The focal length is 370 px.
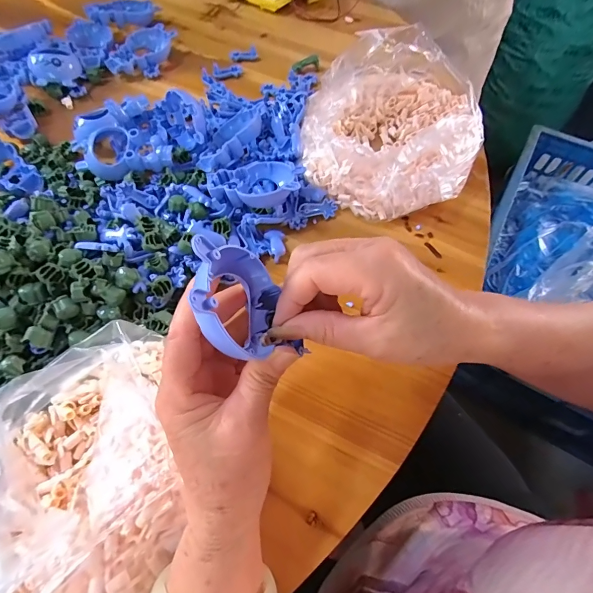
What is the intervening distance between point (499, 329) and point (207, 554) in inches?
7.83

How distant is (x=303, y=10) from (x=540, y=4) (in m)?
0.931

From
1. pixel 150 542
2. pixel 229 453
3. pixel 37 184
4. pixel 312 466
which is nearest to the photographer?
pixel 229 453

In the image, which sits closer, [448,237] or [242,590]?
[242,590]

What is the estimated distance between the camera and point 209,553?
18.7 centimetres

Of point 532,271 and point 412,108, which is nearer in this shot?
point 412,108

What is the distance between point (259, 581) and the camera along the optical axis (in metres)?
0.209

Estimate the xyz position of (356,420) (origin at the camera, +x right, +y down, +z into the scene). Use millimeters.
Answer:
(48, 99, 292)

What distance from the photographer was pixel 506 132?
1327 mm

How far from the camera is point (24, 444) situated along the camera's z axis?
0.263m

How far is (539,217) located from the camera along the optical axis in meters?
0.950

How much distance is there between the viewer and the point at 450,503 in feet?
1.227

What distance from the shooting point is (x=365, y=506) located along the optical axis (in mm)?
264

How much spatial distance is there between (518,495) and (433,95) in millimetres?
513

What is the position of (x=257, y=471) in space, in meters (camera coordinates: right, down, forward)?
(-0.020, 0.092, 0.191)

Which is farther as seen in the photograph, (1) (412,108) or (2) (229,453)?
(1) (412,108)

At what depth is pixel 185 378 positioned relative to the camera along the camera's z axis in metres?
0.189

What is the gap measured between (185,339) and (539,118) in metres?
1.538

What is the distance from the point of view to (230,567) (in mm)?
192

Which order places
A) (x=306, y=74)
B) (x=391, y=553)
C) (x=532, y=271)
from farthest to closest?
(x=532, y=271) → (x=306, y=74) → (x=391, y=553)

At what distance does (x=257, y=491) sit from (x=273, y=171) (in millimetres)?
299

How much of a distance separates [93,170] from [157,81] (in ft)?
0.661

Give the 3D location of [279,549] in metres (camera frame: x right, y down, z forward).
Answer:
(-0.012, 0.174, 0.252)
